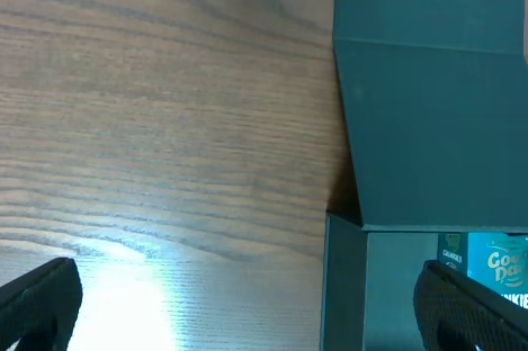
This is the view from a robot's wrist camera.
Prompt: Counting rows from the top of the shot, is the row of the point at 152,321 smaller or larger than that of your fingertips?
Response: larger

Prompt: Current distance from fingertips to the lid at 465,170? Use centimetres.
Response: 27.0

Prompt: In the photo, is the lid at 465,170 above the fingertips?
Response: yes

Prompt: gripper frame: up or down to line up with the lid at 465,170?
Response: down

